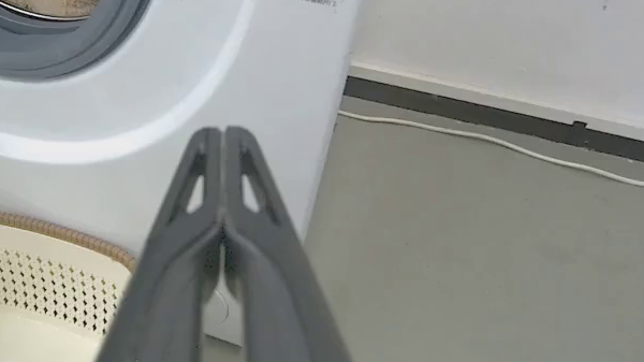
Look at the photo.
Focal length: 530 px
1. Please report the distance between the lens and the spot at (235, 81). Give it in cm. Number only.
35
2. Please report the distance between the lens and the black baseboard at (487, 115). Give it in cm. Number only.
96
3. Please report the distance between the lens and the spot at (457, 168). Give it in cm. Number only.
91
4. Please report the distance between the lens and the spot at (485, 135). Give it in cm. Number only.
96
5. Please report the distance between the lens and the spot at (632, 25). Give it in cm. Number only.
83
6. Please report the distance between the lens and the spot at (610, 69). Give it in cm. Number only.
88
